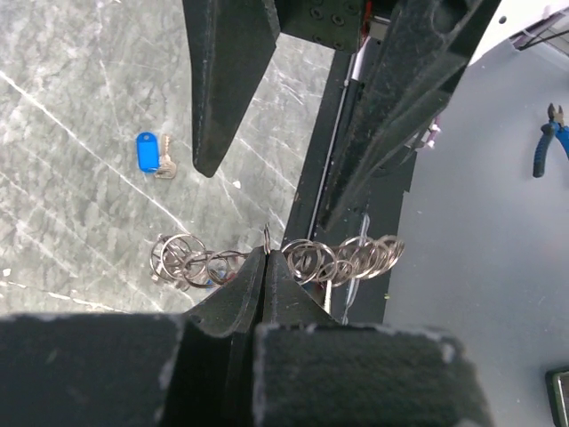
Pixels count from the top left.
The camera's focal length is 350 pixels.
The spot at (420, 144) appears at a camera distance of 50.7 cm.
The photo places the spot at (24, 46) at a depth of 37.1 cm.
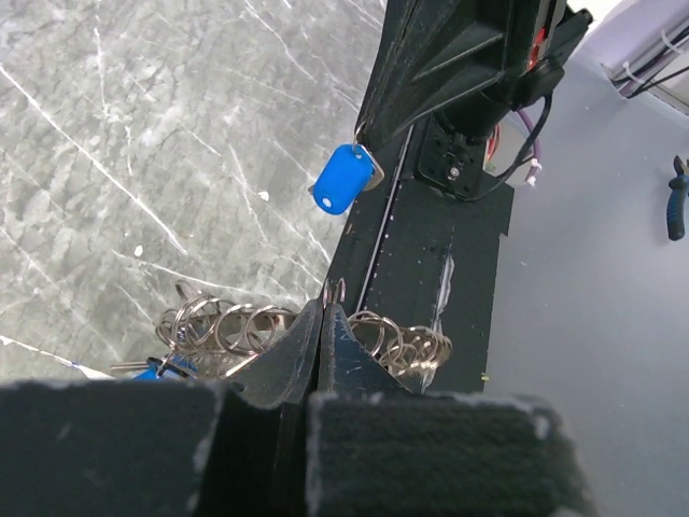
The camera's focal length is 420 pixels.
The spot at (110, 318) appears at a camera distance of 27.5 cm.
The photo places the spot at (173, 232) at a depth of 31.3 cm.
